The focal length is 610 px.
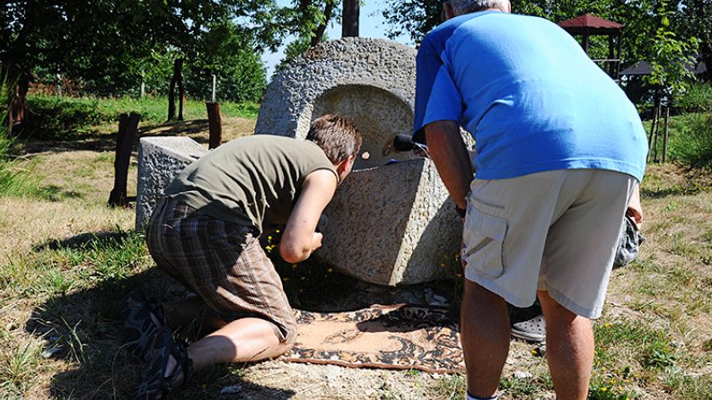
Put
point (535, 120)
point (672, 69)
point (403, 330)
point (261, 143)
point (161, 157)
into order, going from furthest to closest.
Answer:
point (672, 69), point (161, 157), point (403, 330), point (261, 143), point (535, 120)

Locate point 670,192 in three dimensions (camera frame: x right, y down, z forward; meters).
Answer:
(3.88, -0.09, 7.63)

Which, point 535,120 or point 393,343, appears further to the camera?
point 393,343

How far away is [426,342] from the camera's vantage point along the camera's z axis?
10.7 feet

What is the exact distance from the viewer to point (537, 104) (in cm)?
182

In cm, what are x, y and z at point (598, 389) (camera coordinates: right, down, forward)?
(101, 79, 257)

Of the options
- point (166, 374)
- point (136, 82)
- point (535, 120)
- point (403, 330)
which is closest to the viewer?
point (535, 120)

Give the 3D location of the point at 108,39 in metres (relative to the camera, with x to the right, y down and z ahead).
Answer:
(-6.20, -4.03, 15.10)

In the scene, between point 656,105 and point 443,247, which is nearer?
point 443,247

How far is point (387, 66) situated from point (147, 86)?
27624mm

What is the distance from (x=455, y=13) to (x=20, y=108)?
1468 centimetres

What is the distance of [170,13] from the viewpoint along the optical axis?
14516mm

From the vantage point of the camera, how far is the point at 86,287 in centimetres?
325

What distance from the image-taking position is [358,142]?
316 cm

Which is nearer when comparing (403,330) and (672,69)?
(403,330)

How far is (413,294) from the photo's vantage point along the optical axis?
3831mm

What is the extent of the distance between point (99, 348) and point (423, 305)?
1.82 m

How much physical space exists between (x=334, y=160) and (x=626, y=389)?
5.58ft

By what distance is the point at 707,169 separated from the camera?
833cm

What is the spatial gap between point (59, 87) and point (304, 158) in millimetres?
23533

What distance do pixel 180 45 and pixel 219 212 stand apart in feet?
44.8

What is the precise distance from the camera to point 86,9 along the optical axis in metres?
14.2

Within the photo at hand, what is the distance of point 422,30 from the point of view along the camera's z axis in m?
24.0
